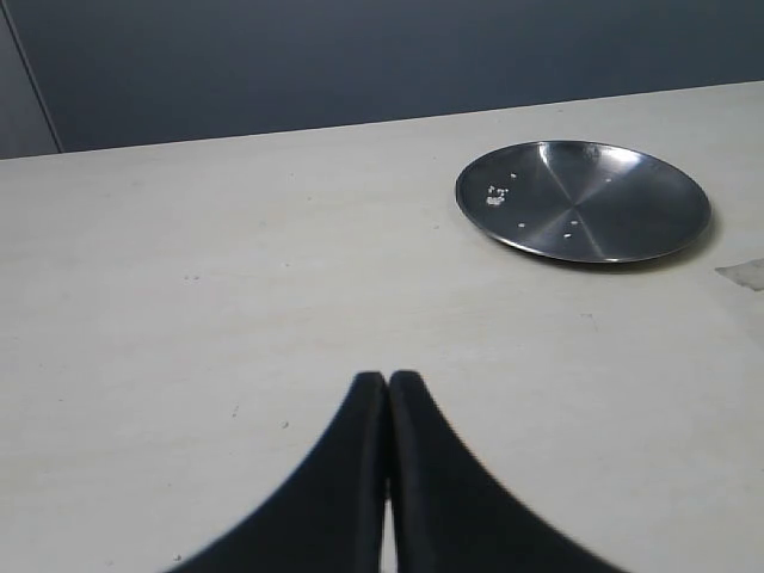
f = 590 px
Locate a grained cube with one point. I can't see the grained cube here.
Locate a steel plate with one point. (585, 201)
